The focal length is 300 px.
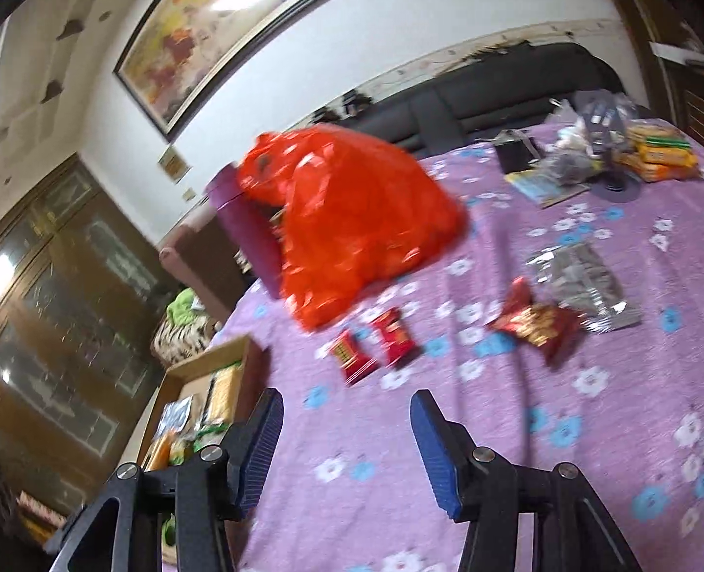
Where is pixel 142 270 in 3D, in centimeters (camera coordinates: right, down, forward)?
(-233.0, -23.0, 276.5)

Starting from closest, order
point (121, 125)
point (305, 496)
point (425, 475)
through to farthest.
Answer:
1. point (425, 475)
2. point (305, 496)
3. point (121, 125)

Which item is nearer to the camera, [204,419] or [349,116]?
[204,419]

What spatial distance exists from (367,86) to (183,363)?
160.2 centimetres

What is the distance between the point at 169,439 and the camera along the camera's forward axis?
292 mm

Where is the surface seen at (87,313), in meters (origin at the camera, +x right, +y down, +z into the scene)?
(-2.640, 0.187, 2.128)

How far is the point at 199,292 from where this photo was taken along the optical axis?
1.397 metres

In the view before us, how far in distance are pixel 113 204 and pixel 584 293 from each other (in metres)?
3.822

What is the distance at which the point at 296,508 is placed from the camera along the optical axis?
0.201m

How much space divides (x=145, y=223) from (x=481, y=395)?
12.007ft

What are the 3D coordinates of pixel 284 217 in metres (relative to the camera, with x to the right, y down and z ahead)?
(-0.077, -0.081, 0.338)

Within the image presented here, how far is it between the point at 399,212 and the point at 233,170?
0.831 feet

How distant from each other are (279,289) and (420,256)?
23.7 centimetres

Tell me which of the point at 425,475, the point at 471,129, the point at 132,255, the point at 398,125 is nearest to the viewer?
the point at 425,475

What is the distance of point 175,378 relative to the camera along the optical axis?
433 mm

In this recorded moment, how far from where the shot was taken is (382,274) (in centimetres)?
35.6

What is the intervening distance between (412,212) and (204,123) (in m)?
2.166

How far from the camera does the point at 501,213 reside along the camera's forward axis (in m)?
0.325

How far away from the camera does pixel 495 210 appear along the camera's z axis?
13.00 inches

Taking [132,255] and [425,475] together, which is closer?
[425,475]

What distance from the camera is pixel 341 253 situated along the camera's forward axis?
13.39 inches

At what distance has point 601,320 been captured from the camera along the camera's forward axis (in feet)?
0.561

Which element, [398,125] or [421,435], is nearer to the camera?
[421,435]
